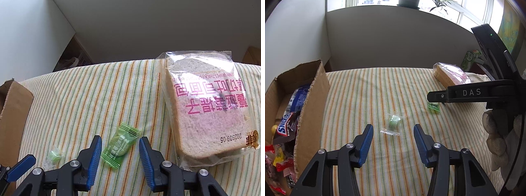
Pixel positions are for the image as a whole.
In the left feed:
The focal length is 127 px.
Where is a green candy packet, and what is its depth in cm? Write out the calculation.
Location: (120, 148)
Edges: (107, 164), (132, 126)
Apparent size = √((132 - 107)² + (164 - 126)²) = 45 px
Physical size ≈ 4.8 cm
Depth = focal length × physical size / apparent size = 127 × 4.8 / 45 = 13.5 cm
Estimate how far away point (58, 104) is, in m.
0.19
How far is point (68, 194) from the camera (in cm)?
4.9
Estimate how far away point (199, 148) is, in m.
0.07
